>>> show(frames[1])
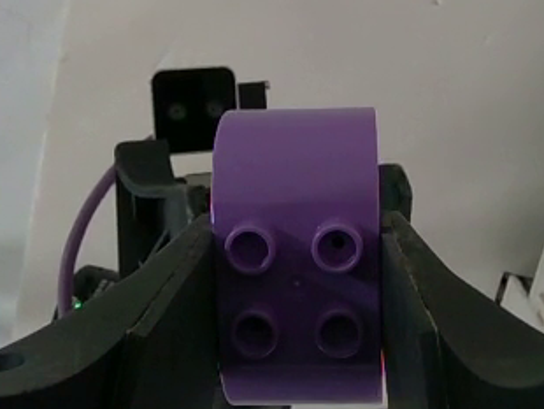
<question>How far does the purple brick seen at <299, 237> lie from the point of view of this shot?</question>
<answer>roughly 12.6 centimetres</answer>
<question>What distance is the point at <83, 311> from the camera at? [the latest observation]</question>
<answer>roughly 9.5 centimetres</answer>
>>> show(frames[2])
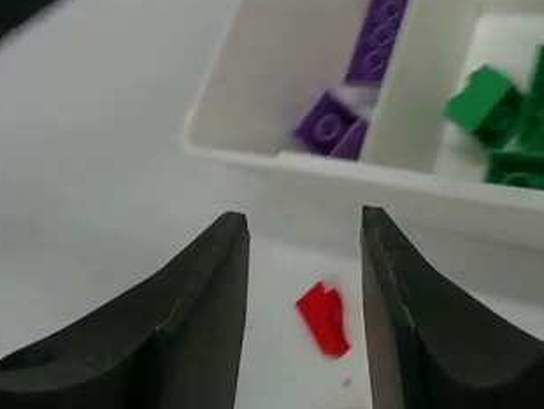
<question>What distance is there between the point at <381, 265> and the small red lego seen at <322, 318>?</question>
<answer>roughly 24.3 centimetres</answer>
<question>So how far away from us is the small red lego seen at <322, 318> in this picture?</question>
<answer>roughly 34.7 centimetres</answer>
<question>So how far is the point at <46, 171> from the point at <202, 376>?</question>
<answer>roughly 49.1 centimetres</answer>
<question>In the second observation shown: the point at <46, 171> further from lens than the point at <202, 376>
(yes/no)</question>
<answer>yes</answer>
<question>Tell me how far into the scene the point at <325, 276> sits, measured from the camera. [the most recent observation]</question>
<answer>roughly 37.2 centimetres</answer>
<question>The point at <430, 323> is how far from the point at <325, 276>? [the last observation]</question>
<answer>roughly 28.7 centimetres</answer>
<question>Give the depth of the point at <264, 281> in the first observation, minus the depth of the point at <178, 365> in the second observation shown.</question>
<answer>3.8 centimetres</answer>
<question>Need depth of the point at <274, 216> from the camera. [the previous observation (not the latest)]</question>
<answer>roughly 12.7 centimetres</answer>
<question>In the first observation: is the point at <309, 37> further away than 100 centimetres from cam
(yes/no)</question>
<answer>no</answer>
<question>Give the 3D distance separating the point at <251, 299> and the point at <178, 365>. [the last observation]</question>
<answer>roughly 30.8 centimetres</answer>
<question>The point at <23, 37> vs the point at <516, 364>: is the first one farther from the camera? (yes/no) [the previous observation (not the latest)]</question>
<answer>yes</answer>
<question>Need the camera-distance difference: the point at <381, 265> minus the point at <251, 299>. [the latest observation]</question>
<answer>roughly -28.9 centimetres</answer>
